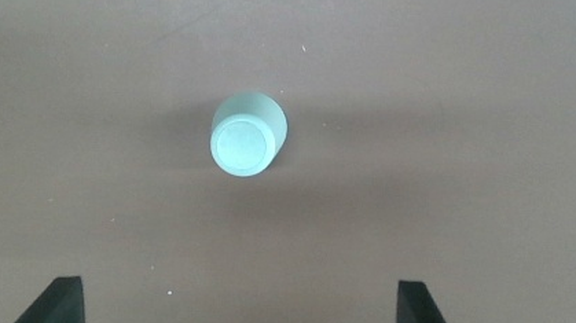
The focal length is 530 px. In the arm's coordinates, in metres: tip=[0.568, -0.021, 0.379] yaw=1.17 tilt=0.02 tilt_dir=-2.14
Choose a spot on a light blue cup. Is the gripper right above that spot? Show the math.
Light blue cup: at (248, 131)
Going straight down, the gripper lands at: (273, 126)
Gap right in the picture ≈ -0.022 m
Gap up in the picture ≈ 0.000 m
Picture right, in the arm's axes = (cos(yaw), sin(yaw)) = (cos(1.17), sin(1.17)) = (0.390, 0.921)
Picture up, in the arm's axes = (-sin(yaw), cos(yaw)) = (-0.921, 0.390)
Move = gap right · picture right + gap up · picture up = -0.022 · (0.390, 0.921) + 0.000 · (-0.921, 0.390) = (-0.009, -0.020) m
New position = tip + move = (0.568, -0.021) + (-0.009, -0.020) = (0.559, -0.041) m
Distance to move = √((-0.009)² + (-0.020)²) = 0.022 m
Lined up (within 0.02 m)? 0.022 ≥ 0.02, so no
